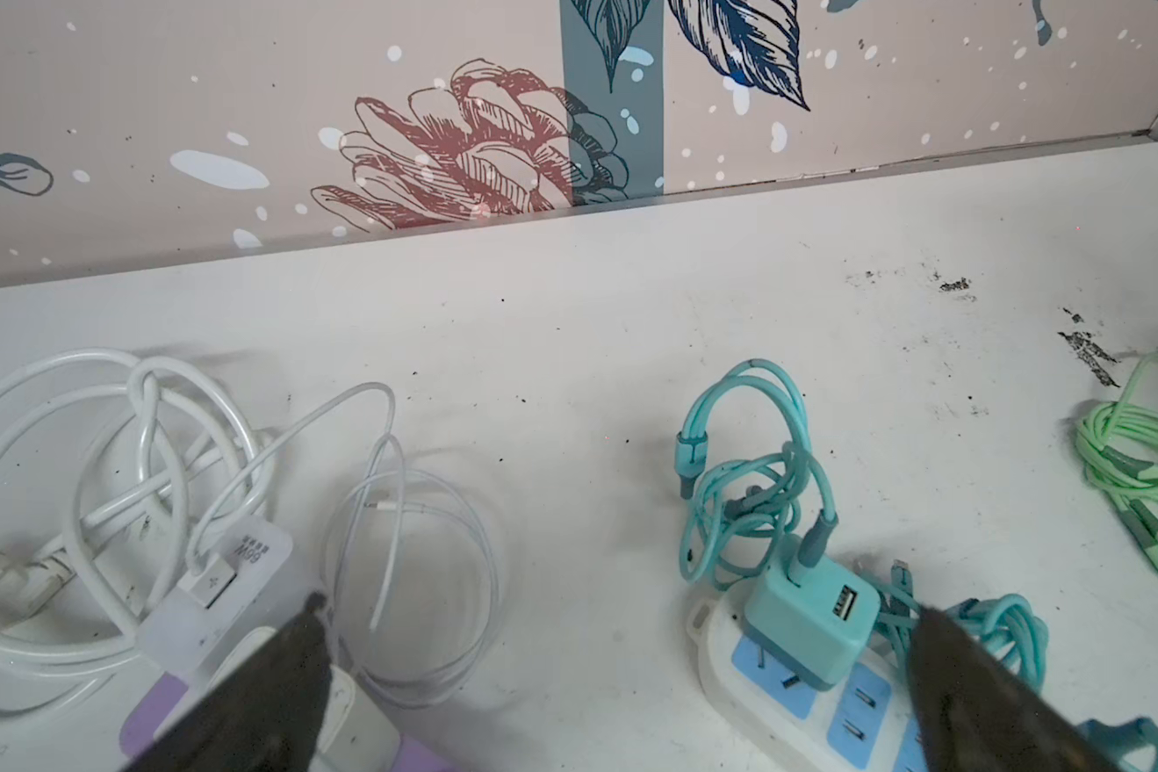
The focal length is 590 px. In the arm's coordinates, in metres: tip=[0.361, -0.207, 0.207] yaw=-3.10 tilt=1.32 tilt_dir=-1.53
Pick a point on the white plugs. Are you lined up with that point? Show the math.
White plugs: at (231, 588)
Going straight down, the gripper lands: below the picture
Offset right in the picture ≈ -0.134 m
Offset up in the picture ≈ 0.057 m
Picture right, in the arm's axes = (cos(yaw), sin(yaw)) = (cos(-3.10), sin(-3.10)) = (-0.999, -0.042)
Picture up, in the arm's axes = (-sin(yaw), cos(yaw)) = (0.042, -0.999)
Move = offset right × picture right + offset up × picture up = -0.134 × (-0.999, -0.042) + 0.057 × (0.042, -0.999) = (0.136, -0.051) m
New position = tip + move = (0.361, -0.207) + (0.136, -0.051) = (0.497, -0.258) m
Length of the move = √(0.136² + (-0.051)²) = 0.145 m
Lined up (within 0.02 m)? 0.145 ≥ 0.02, so no
